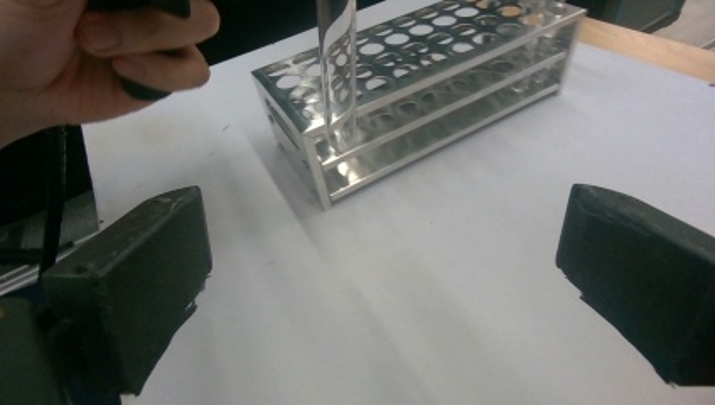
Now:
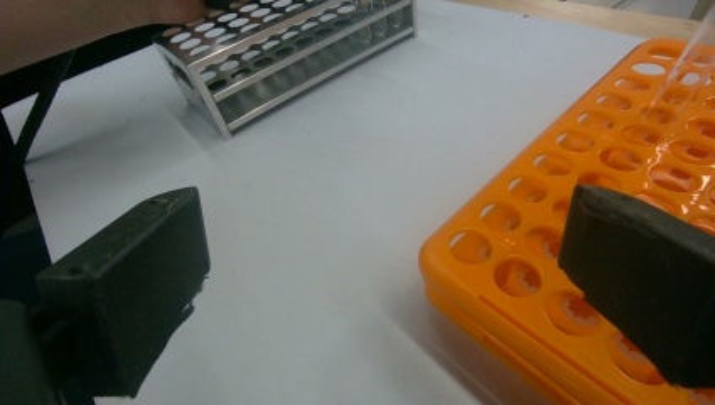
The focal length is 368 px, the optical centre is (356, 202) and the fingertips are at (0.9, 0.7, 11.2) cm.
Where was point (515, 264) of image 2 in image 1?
out of view
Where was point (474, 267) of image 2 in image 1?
out of view
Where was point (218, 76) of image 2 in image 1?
[329, 136]
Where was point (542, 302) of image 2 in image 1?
out of view
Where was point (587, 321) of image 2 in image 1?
out of view
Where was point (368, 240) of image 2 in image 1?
out of view
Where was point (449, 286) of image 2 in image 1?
out of view
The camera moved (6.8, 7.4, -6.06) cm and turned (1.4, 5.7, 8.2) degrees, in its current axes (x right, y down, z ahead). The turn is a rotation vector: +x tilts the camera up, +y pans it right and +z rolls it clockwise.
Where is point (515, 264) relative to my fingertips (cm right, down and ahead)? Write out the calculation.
Same point in image 1: out of view, so can't triangulate
Estimated depth ≈ 15.1 cm
Right of the camera = (x - centre x) × depth / focal length = (515 - 356) × 15.1 / 368 = 6.5 cm
Down from the camera = (y - centre y) × depth / focal length = (264 - 202) × 15.1 / 368 = 2.5 cm
Offset = (right, down, depth) - fingertips = (6.5, 2.5, 15.1) - (0.9, 0.7, 11.2) = (5.6, 1.8, 3.9) cm
Between the fingers? no
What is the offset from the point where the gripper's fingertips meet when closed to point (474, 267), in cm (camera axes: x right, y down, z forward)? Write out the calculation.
Same point in image 1: out of view, so can't triangulate
Estimated depth ≈ 15.2 cm
Right of the camera = (x - centre x) × depth / focal length = (474 - 356) × 15.2 / 368 = 4.9 cm
Down from the camera = (y - centre y) × depth / focal length = (267 - 202) × 15.2 / 368 = 2.7 cm
Offset = (right, down, depth) - fingertips = (4.9, 2.7, 15.2) - (0.9, 0.7, 11.2) = (4.0, 2.0, 4.0) cm
Between the fingers? no
